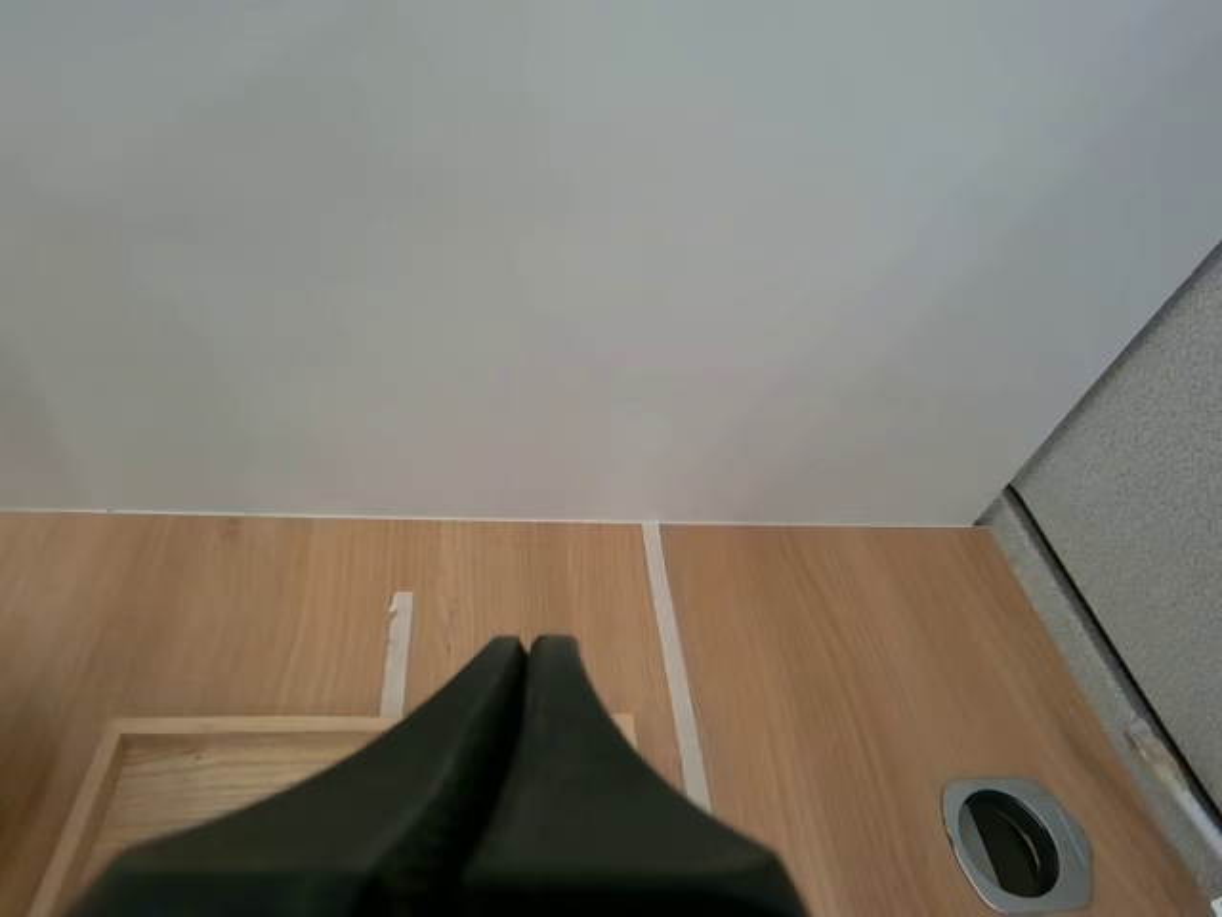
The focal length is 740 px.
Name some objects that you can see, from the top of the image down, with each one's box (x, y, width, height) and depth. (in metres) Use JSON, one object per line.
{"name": "white board", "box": [0, 0, 1222, 523], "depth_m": 0.370}
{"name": "white tape strip", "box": [642, 522, 68, 288], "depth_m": 0.410}
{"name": "white tape strip", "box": [380, 592, 34, 126], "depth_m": 0.412}
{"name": "wooden tray", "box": [31, 716, 366, 201], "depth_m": 0.353}
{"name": "white tape strip", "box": [1127, 716, 95, 146], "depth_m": 0.416}

